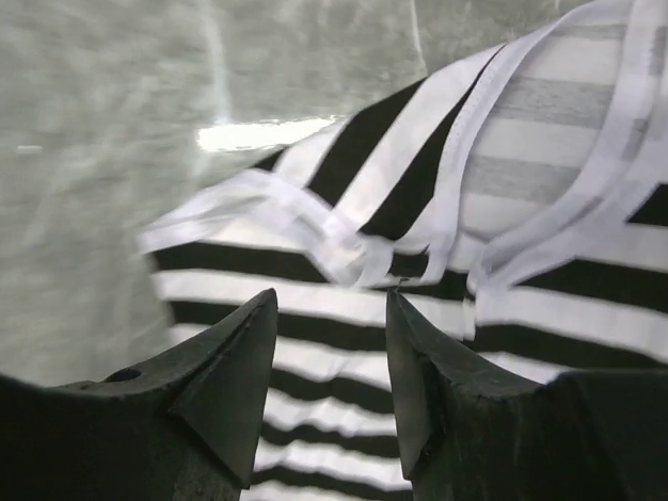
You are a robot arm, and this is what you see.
Prompt: Estimate the distance that separates the spot at (286, 221) and the spot at (420, 407).
A. 18.0 cm
B. 36.5 cm
C. 8.9 cm
D. 73.9 cm
Response: A. 18.0 cm

Prompt: Give the range difference of the spot at (27, 160) relative to the spot at (286, 221).
A. 6.6 cm
B. 3.8 cm
C. 2.2 cm
Response: B. 3.8 cm

Prompt: What distance separates the spot at (35, 60) from the camera?
A. 41.9 cm
B. 16.5 cm
C. 26.3 cm
Response: C. 26.3 cm

Prompt: depth of the spot at (160, 438)
A. 12.1 cm
B. 1.3 cm
C. 5.8 cm
D. 2.8 cm
Response: C. 5.8 cm

Prompt: How far back from the lens is the spot at (311, 219)?
A. 24.1 cm
B. 12.5 cm
Response: A. 24.1 cm

Prompt: How far away from the viewer does the spot at (420, 407) sit?
A. 23.5 cm
B. 7.6 cm
C. 13.4 cm
Response: B. 7.6 cm

Prompt: How far away from the viewer does the spot at (117, 477) sit?
A. 24.0 cm
B. 8.9 cm
C. 5.4 cm
D. 14.6 cm
Response: C. 5.4 cm

